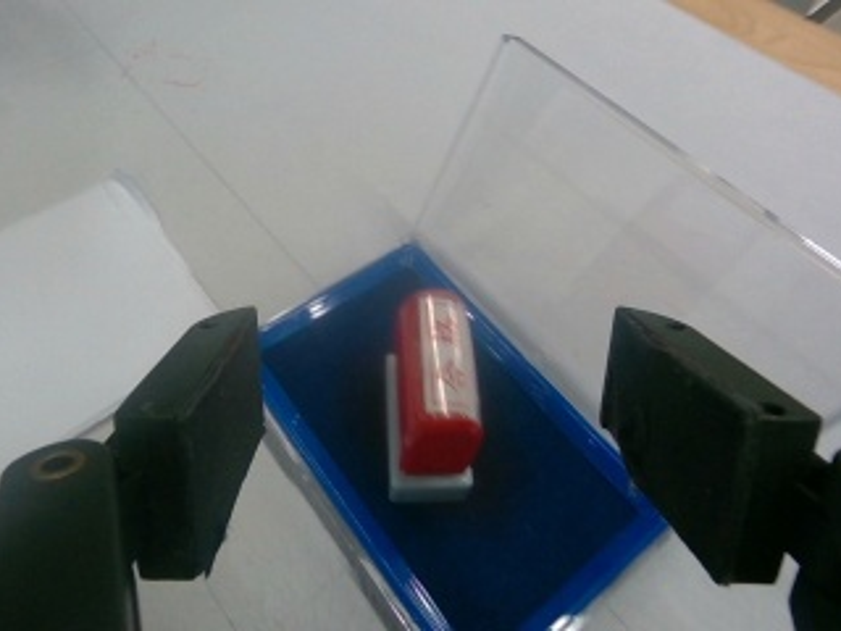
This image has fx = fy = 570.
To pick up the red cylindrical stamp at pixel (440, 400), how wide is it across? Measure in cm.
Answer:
Around 1.9 cm across.
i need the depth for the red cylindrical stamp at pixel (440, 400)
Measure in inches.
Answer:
Roughly 5.3 in from the viewpoint.
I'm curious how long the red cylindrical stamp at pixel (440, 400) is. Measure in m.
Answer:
I make the red cylindrical stamp at pixel (440, 400) about 0.050 m.
